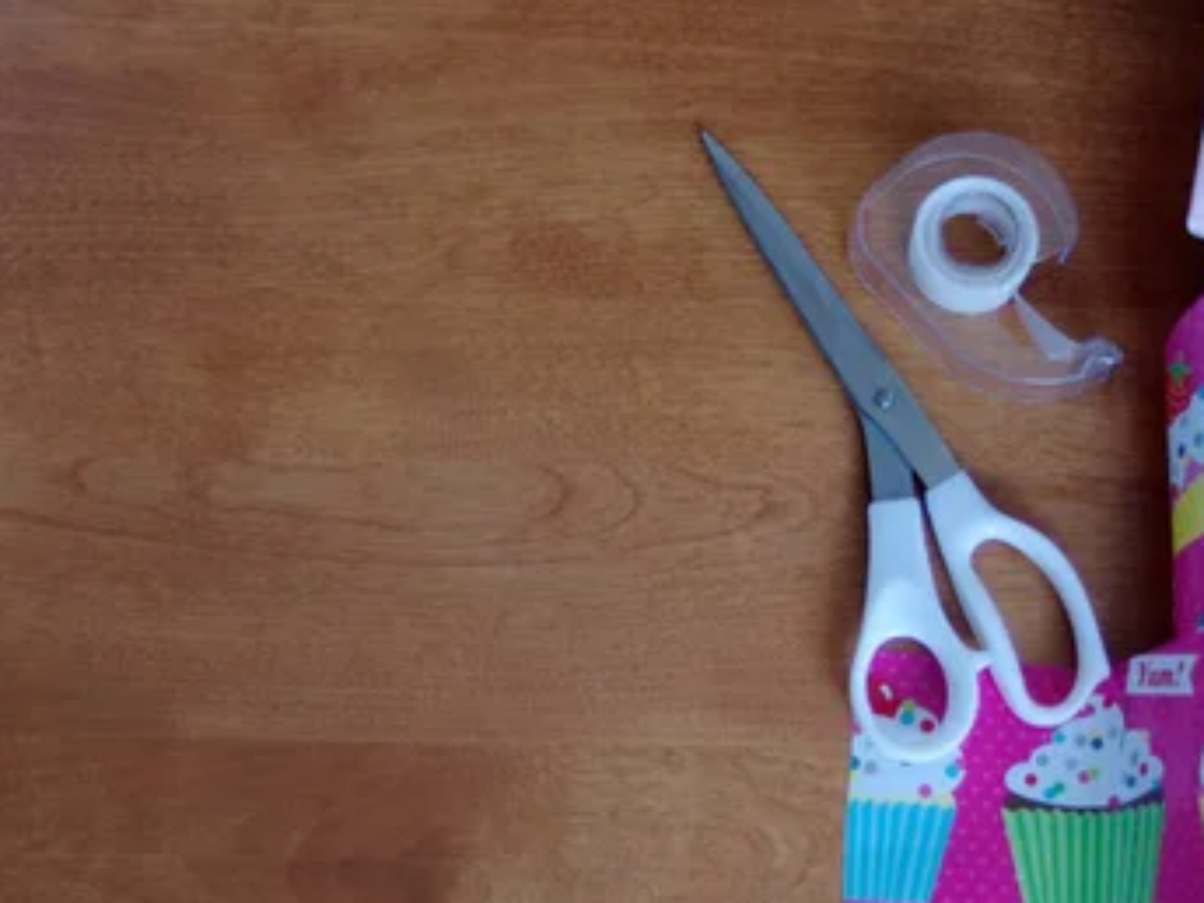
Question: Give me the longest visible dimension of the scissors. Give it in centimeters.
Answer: 19.8 centimetres

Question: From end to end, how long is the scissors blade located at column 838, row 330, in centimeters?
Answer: 12.3 centimetres

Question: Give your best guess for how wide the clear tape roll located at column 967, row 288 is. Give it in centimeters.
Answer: 6.2 centimetres

